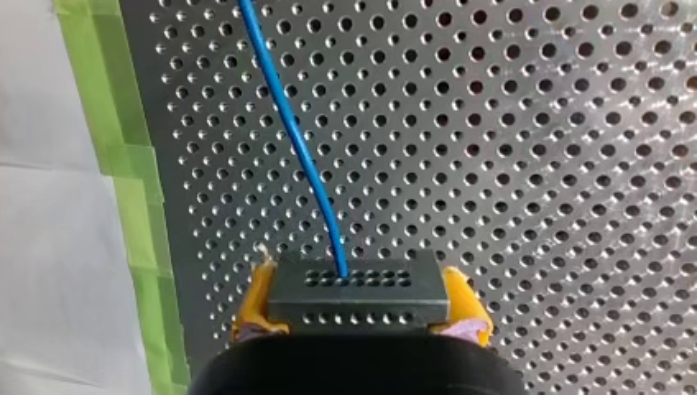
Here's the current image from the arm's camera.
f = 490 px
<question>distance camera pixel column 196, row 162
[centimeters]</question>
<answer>Maybe 36.9 centimeters.</answer>
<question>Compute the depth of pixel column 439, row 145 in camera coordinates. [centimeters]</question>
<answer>Depth: 33.2 centimeters.</answer>
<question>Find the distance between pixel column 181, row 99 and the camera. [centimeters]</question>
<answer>I'd say 35.2 centimeters.</answer>
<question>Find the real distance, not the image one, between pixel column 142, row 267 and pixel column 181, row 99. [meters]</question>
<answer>That's roughly 0.157 meters.</answer>
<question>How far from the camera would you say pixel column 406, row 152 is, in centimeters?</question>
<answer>Maybe 33.6 centimeters.</answer>
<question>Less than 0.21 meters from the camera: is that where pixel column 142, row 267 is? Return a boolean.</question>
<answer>false</answer>
